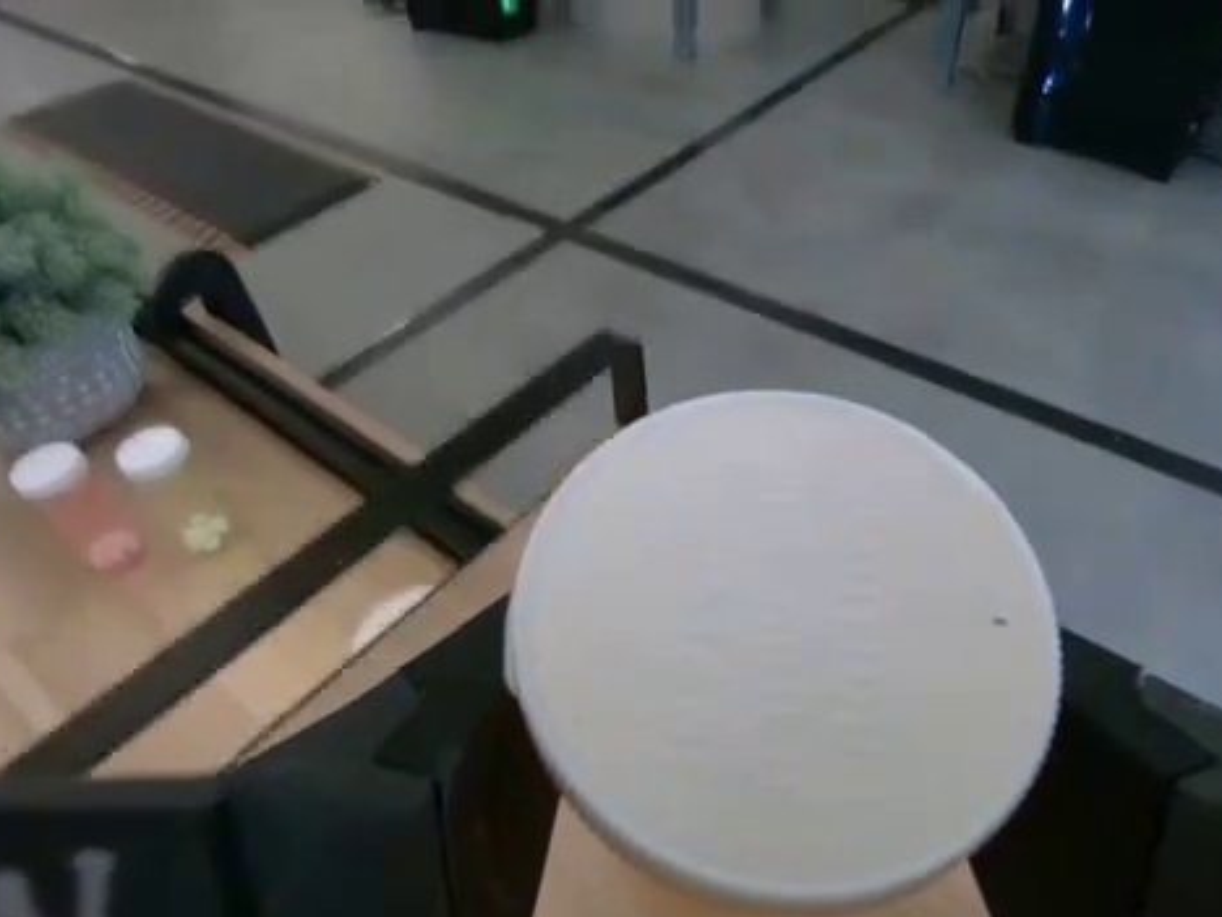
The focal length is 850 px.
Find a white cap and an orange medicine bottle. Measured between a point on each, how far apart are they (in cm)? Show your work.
White cap: pixel (784, 782), depth ≈ 6.9 cm
Orange medicine bottle: pixel (784, 641), depth ≈ 7.5 cm
Difference across the image ≈ 1.1 cm
Depth difference = 7.5 - 6.9 = 0.6 cm
Total distance = √(difference across the image² + depth difference²) = √(1.1² + 0.6²) = 1.3 cm
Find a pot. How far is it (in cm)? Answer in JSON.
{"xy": [71, 390], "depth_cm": 41.8}
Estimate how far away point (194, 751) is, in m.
0.321
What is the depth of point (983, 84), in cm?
269.0
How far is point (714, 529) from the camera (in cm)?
8.0
